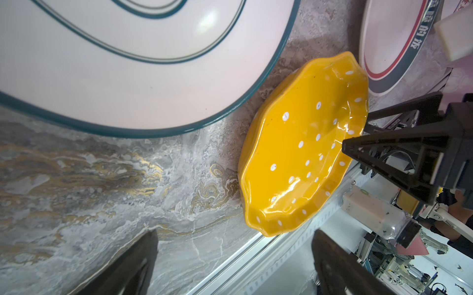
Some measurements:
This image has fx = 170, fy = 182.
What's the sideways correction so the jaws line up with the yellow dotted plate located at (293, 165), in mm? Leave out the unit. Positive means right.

67

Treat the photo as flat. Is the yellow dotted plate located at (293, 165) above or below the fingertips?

above

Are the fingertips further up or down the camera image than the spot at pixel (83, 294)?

up

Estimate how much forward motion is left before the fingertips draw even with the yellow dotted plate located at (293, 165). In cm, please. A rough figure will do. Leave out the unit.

10

